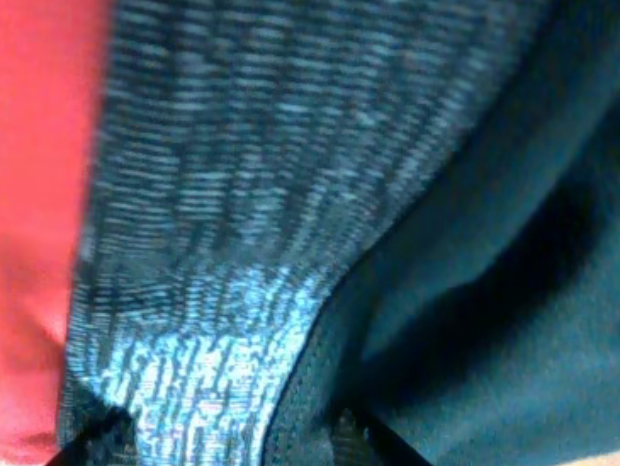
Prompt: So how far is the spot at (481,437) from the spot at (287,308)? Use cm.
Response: 6.9

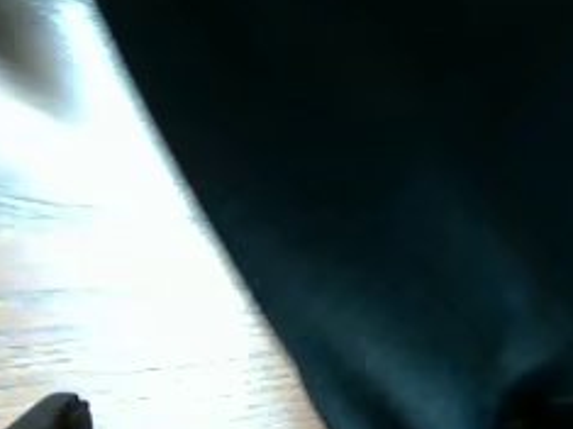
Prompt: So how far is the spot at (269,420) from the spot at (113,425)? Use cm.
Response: 3.8

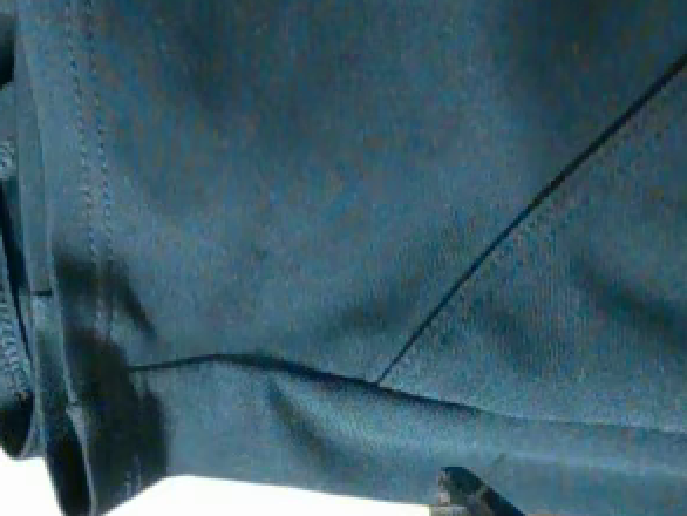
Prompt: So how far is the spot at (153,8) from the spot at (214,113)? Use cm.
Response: 2.0

